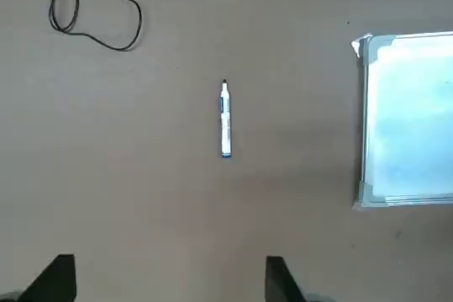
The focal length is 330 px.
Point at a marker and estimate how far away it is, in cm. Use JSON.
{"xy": [224, 95], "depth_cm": 57.0}
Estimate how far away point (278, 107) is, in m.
0.573
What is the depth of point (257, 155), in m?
0.588
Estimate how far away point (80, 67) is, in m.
0.582
